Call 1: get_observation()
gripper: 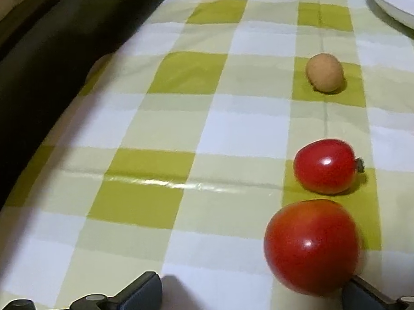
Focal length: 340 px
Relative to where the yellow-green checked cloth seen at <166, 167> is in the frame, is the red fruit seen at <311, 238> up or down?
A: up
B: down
B: down
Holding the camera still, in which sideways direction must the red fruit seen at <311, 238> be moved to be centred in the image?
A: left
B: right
A: left
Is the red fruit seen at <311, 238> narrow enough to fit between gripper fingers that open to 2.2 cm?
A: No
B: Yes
A: No
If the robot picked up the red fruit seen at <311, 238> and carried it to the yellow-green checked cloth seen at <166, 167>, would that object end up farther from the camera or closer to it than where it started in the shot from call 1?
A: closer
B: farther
B: farther
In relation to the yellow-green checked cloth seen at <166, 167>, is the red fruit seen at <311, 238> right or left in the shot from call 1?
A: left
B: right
B: right
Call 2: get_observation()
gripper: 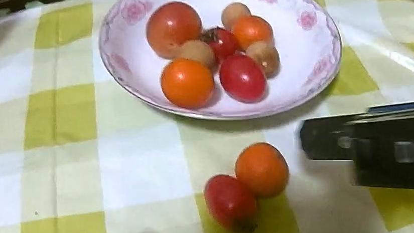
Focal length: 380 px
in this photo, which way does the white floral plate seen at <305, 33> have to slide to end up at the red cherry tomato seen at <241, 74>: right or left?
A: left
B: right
A: left
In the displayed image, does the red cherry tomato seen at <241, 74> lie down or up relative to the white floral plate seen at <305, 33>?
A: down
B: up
A: down
